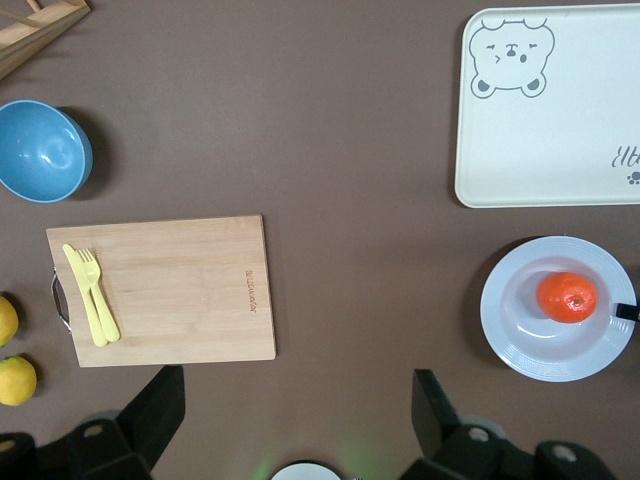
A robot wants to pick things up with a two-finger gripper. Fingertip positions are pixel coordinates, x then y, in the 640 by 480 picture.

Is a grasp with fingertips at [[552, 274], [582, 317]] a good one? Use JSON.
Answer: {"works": true}

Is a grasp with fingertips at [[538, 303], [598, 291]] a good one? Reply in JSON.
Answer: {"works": true}

